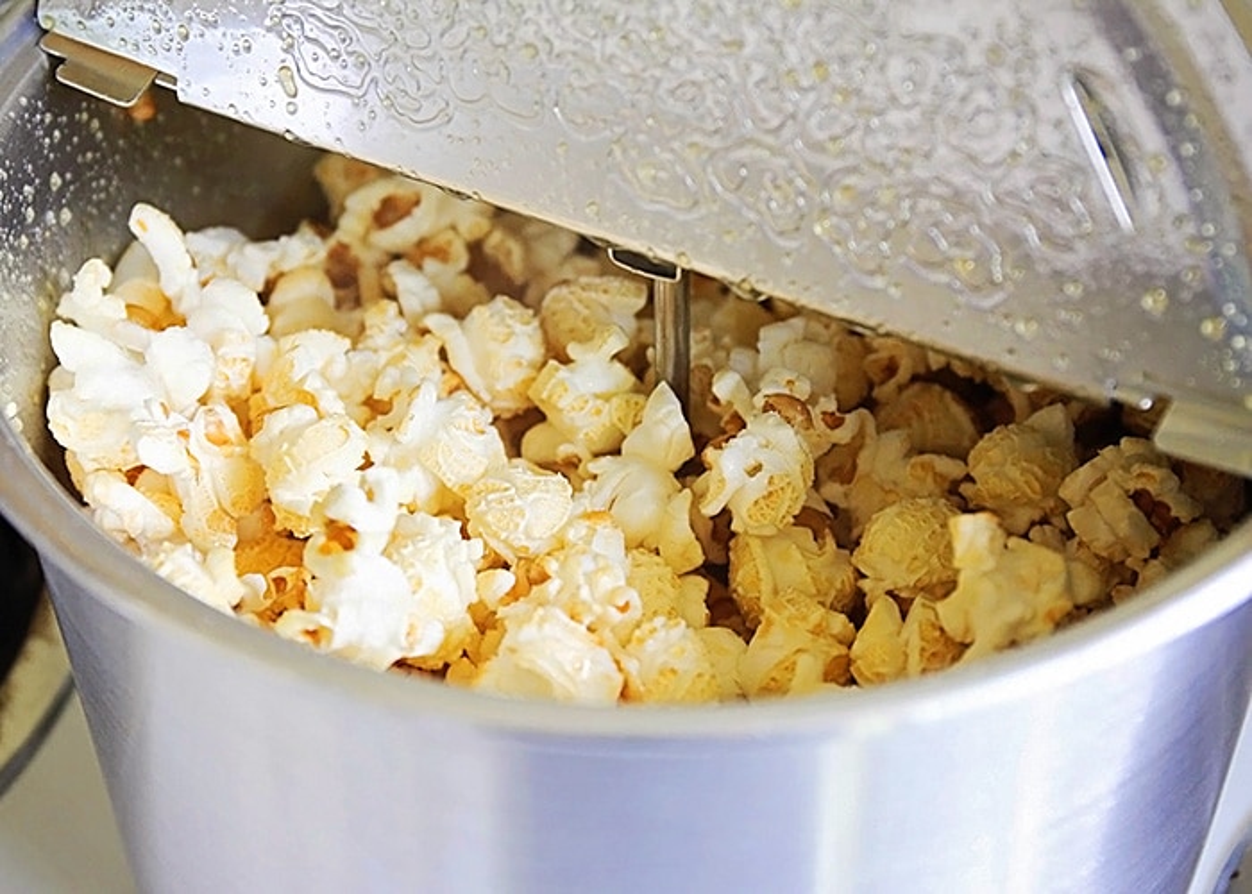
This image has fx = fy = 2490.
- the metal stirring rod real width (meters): 0.007
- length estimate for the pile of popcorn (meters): 0.209
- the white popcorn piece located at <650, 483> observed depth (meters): 0.451
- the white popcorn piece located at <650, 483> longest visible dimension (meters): 0.033
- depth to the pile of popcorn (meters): 0.467
